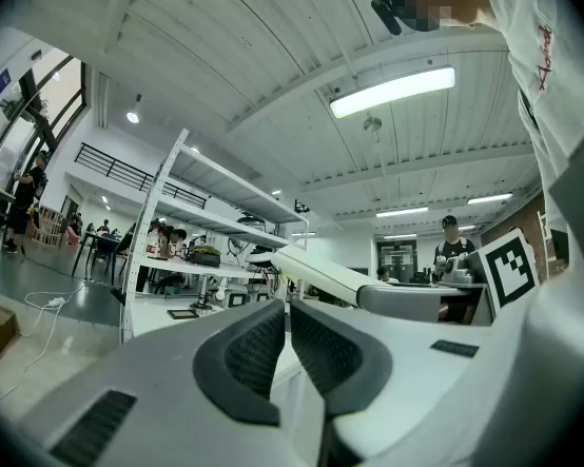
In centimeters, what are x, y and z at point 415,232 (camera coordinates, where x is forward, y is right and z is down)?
(479.7, 429.6, 4.7)

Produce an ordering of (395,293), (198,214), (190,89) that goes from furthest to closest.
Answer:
1. (190,89)
2. (198,214)
3. (395,293)

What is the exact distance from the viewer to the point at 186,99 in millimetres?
1227

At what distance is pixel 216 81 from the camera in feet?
3.749

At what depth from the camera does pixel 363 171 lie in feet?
8.463

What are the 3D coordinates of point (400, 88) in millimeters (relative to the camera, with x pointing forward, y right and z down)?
(870, 933, -1185)

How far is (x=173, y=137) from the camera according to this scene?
130.57 inches

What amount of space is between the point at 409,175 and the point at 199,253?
3500 mm

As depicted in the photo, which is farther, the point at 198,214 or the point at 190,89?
the point at 190,89

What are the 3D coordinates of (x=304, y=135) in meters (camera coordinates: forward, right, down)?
(1.948, 0.179, -1.347)

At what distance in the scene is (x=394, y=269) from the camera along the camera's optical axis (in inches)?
213.08

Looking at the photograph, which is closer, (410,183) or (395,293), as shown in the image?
(395,293)

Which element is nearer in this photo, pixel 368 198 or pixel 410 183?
pixel 410 183

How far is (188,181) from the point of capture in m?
1.425

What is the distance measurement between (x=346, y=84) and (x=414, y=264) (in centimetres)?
613.8

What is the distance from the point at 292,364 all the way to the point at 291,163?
105.06 inches

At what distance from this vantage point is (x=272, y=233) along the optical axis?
2635 mm

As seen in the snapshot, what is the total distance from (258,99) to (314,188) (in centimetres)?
195.5

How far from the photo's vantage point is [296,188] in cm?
320.8

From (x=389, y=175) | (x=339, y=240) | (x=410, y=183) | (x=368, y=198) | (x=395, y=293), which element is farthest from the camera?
(x=339, y=240)

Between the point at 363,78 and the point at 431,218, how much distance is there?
527.6 centimetres

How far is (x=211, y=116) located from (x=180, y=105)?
0.405m

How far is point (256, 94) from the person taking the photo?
1.344 m
